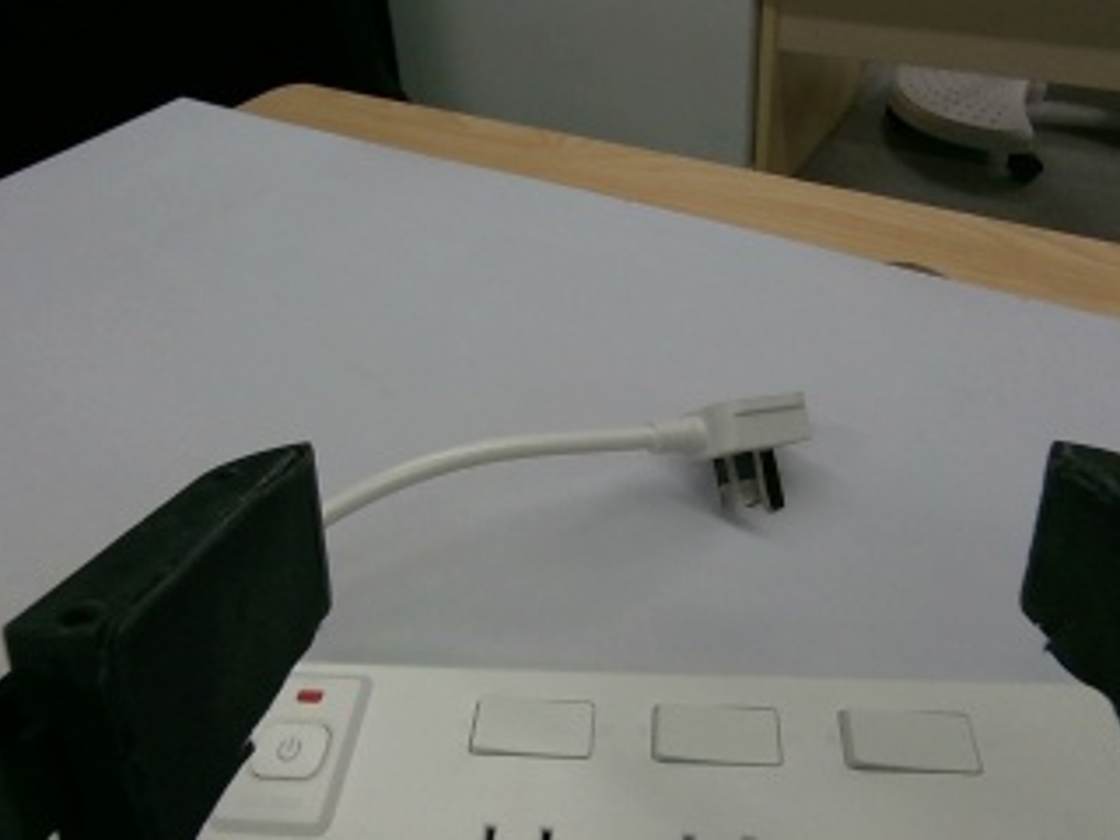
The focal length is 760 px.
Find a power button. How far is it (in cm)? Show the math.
Pixel: (288, 750)
Edges: (290, 722), (290, 778)
Span in the image = 778 - 722 = 56 px
Real span: about 1.3 cm
Depth = focal length * real span / span in the image = 760 * 1.3 / 56 = 17.6 cm
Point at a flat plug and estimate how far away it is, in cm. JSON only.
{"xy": [750, 435], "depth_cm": 23.5}
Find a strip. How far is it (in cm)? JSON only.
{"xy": [691, 750], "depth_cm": 17.6}
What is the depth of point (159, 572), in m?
0.066
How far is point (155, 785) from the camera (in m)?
0.063
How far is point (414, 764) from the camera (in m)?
0.179
